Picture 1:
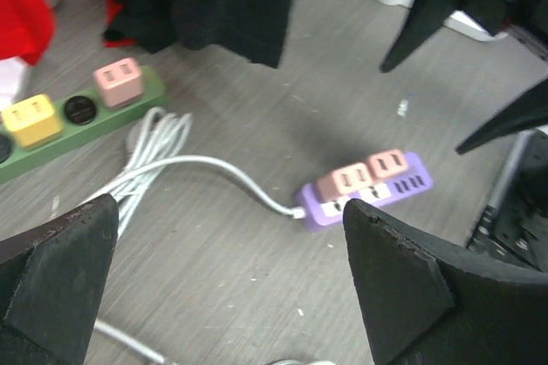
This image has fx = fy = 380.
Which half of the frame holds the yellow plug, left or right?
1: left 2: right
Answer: 1
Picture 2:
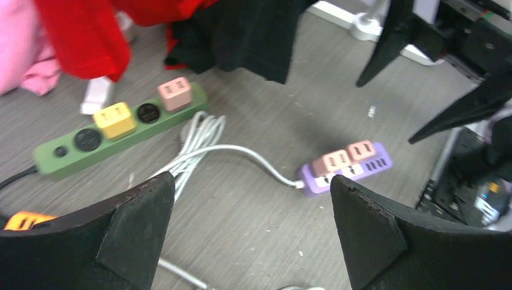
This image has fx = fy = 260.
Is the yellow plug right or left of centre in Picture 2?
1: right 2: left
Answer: 2
